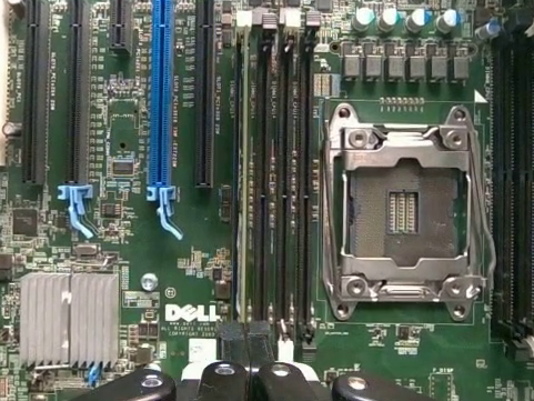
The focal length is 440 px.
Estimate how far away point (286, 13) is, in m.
0.195
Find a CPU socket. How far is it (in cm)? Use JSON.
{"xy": [399, 191], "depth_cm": 20.9}
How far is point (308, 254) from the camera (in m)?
0.209
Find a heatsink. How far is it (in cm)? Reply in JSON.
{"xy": [69, 310], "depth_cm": 20.5}
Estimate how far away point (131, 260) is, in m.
0.212
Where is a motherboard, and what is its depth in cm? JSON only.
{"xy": [265, 119], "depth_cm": 21.1}
